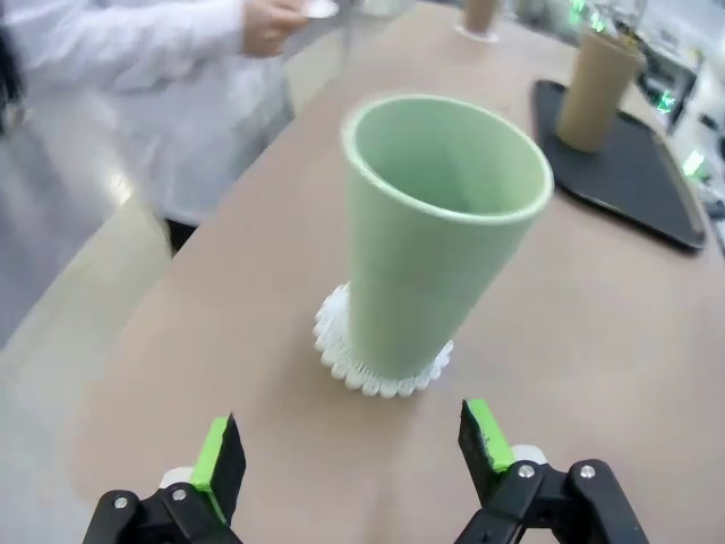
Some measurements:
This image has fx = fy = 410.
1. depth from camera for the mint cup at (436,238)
13.5cm
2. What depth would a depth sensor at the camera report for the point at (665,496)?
20.9cm
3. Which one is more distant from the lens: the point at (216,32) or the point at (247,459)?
The point at (216,32)
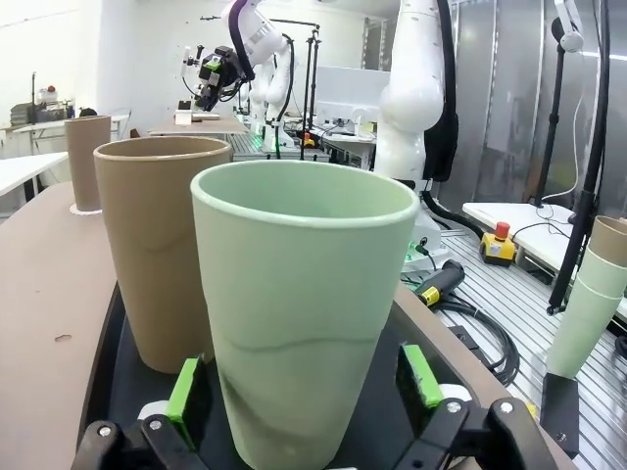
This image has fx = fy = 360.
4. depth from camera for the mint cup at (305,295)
10.7cm
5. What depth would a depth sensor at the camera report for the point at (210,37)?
391.6cm
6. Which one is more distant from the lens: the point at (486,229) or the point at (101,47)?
The point at (101,47)
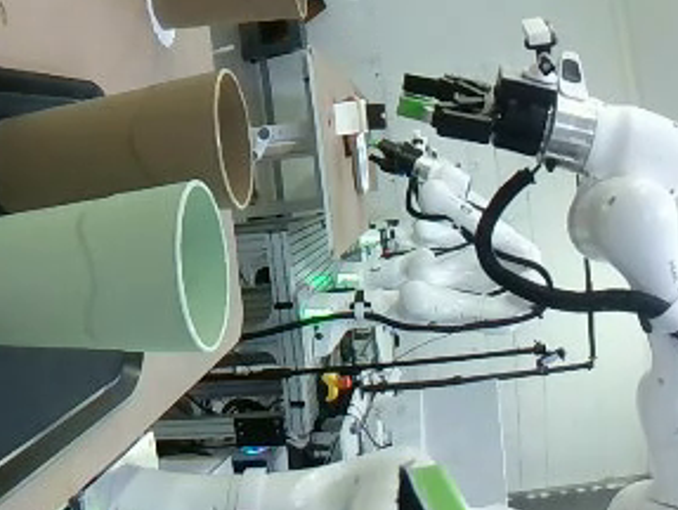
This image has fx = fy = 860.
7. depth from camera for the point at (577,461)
482.9cm
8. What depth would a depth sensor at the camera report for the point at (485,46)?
494.3cm
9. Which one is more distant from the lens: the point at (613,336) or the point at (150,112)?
The point at (613,336)
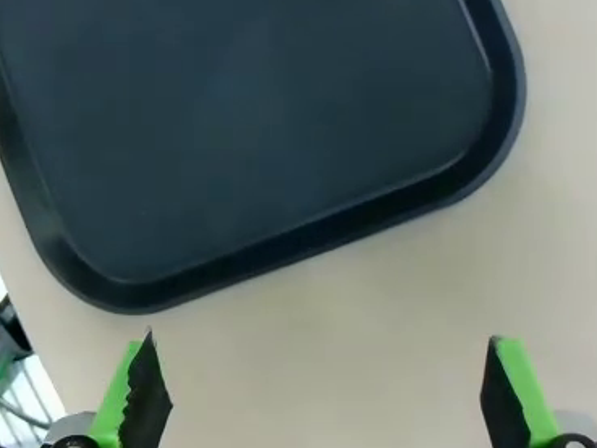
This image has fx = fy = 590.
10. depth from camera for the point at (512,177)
26.6cm
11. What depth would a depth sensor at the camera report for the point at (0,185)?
31.3cm
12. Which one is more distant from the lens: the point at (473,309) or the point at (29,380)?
The point at (29,380)
